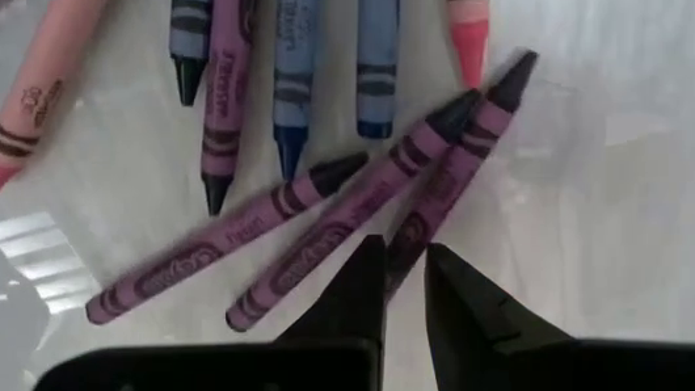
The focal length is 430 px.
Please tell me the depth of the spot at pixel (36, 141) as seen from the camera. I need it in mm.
107 mm.
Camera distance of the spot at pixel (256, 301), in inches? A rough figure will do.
5 in.
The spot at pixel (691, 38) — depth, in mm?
93 mm.
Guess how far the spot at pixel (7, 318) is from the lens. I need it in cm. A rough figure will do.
13 cm.
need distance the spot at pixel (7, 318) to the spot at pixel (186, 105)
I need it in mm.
93 mm.
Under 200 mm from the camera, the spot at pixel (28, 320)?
Yep.
